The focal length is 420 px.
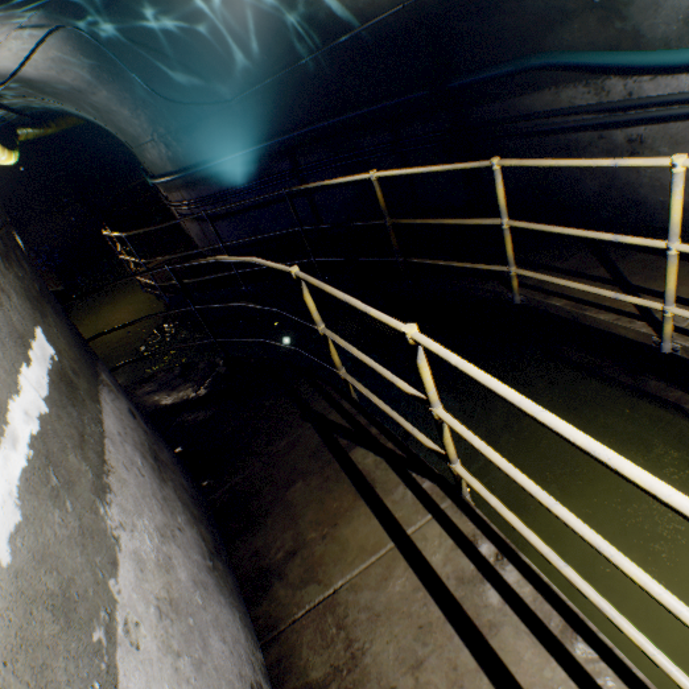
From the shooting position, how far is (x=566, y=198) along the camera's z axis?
448 cm

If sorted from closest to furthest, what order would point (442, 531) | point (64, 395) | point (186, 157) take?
point (64, 395) → point (442, 531) → point (186, 157)

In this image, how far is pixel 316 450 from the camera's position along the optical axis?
10.7 feet

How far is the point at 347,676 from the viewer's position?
80.9 inches

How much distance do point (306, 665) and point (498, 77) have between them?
4900 mm

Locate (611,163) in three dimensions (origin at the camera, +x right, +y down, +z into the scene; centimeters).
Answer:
(159, -109, 255)

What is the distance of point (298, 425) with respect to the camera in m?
3.54

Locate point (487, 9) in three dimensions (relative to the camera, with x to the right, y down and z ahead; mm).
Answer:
(1286, -3030, 3785)

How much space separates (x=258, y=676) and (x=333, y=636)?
1.31ft

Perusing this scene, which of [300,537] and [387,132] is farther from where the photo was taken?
[387,132]

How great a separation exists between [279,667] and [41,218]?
17012mm

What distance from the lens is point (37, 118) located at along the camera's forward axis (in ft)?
37.3

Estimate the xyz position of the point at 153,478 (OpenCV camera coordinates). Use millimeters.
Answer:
(-1033, 719, 2258)

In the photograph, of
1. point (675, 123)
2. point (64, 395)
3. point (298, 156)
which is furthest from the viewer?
point (298, 156)

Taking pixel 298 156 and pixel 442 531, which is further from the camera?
pixel 298 156

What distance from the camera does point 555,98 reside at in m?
3.94

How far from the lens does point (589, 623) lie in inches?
75.6

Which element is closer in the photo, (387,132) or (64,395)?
(64,395)

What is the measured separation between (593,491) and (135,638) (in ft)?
10.7

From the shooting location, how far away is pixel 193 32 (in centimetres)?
500

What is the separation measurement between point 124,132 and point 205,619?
7791mm

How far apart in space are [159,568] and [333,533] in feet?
4.05

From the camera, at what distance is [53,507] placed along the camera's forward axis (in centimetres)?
119
